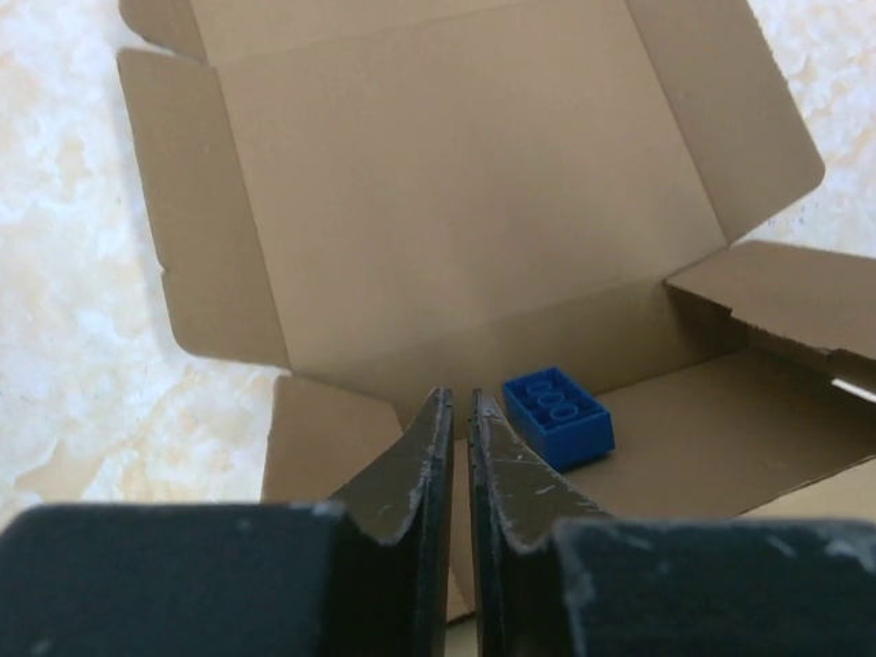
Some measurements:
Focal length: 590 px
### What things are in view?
An open cardboard box, a blue toy brick and two gripper fingers are in view, above a mottled pale surface.

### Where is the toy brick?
in the open cardboard box

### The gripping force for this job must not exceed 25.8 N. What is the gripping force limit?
The gripping force limit is 25.8 N.

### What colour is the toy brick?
blue

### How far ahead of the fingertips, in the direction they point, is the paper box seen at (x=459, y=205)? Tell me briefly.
Still 7.4 inches.

